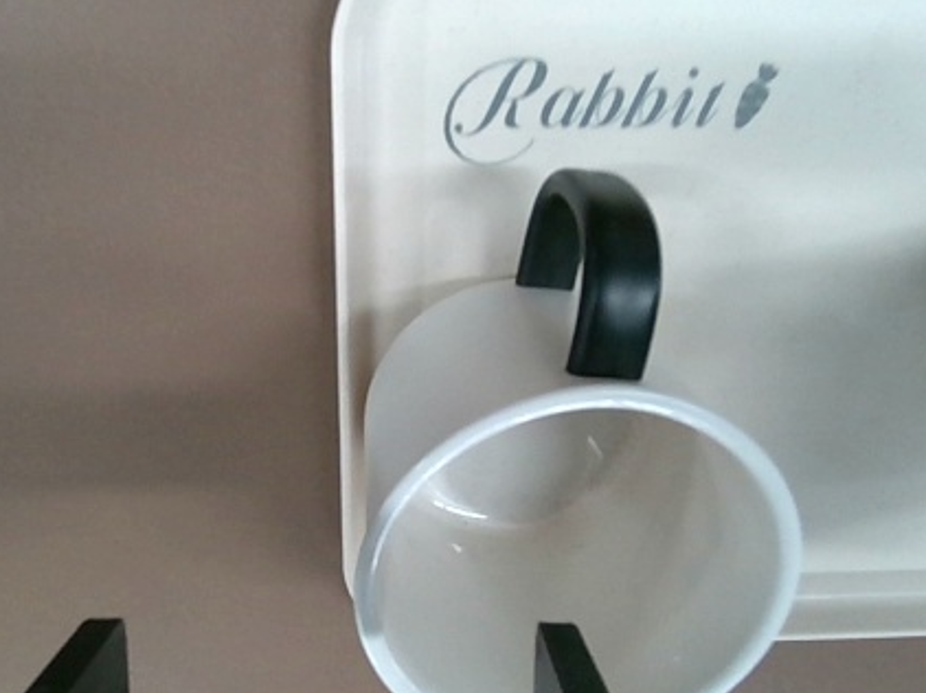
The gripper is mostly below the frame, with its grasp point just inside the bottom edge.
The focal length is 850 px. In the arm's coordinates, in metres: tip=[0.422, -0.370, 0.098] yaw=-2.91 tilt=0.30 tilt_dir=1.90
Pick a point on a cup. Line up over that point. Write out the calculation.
Cup: pixel (547, 483)
Where the gripper would land: (336, 444)
Gap right in the picture ≈ 0.065 m
Gap up in the picture ≈ -0.019 m
Picture right, in the arm's axes = (cos(yaw), sin(yaw)) = (cos(-2.91), sin(-2.91)) = (-0.973, -0.230)
Picture up, in the arm's axes = (-sin(yaw), cos(yaw)) = (0.230, -0.973)
Move = gap right · picture right + gap up · picture up = 0.065 · (-0.973, -0.230) + (-0.019) · (0.230, -0.973) = (-0.068, 0.004) m
New position = tip + move = (0.422, -0.370) + (-0.068, 0.004) = (0.354, -0.366) m
Length of the move = √((-0.068)² + 0.004²) = 0.068 m
Lined up to begin with (within 0.02 m)? 0.068 ≥ 0.02, so no
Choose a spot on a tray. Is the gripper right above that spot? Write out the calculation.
Tray: pixel (830, 88)
Where the gripper would land: (336, 444)
Gap right in the picture ≈ 0.135 m
Gap up in the picture ≈ 0.100 m
Picture right, in the arm's axes = (cos(yaw), sin(yaw)) = (cos(-2.91), sin(-2.91)) = (-0.973, -0.230)
Picture up, in the arm's axes = (-sin(yaw), cos(yaw)) = (0.230, -0.973)
Move = gap right · picture right + gap up · picture up = 0.135 · (-0.973, -0.230) + 0.100 · (0.230, -0.973) = (-0.108, -0.128) m
New position = tip + move = (0.422, -0.370) + (-0.108, -0.128) = (0.314, -0.498) m
Length of the move = √((-0.108)² + (-0.128)²) = 0.167 m
Lined up (within 0.02 m)? 0.167 ≥ 0.02, so no
